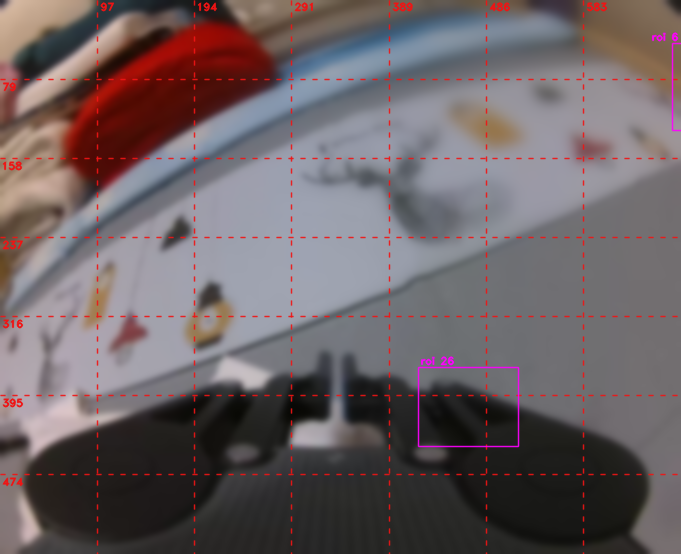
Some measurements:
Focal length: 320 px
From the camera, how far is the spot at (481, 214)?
about 0.264 meters
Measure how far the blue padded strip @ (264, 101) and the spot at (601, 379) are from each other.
about 0.678 meters
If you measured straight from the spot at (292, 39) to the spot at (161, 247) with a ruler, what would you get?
about 0.961 meters
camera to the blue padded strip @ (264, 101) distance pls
about 0.557 meters
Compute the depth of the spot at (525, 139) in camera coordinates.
about 0.305 meters
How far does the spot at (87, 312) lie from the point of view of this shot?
about 0.389 meters
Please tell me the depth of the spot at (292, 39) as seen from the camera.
about 0.886 meters
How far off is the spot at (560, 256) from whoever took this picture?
about 0.215 meters
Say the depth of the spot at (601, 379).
about 0.156 meters
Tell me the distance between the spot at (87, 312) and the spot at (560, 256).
about 0.606 meters
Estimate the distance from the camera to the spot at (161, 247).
about 0.406 meters
